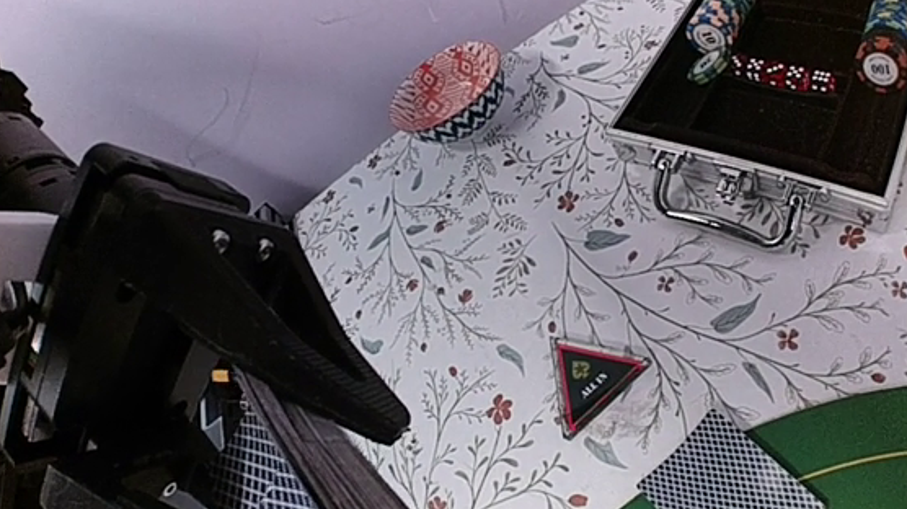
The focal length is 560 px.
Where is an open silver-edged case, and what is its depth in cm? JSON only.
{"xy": [791, 59], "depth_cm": 36.5}
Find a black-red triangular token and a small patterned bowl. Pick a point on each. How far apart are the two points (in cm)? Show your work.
Black-red triangular token: at (594, 379), depth ≈ 33.1 cm
Small patterned bowl: at (451, 92), depth ≈ 52.5 cm
Offset across the image ≈ 26.8 cm
Depth offset = 52.5 − 33.1 = 19.4 cm
Distance = √(offset across the image² + depth offset²) = √(26.8² + 19.4²) = 33.1 cm
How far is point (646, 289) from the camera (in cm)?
34.6
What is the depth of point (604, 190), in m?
0.40
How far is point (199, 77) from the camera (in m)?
0.52
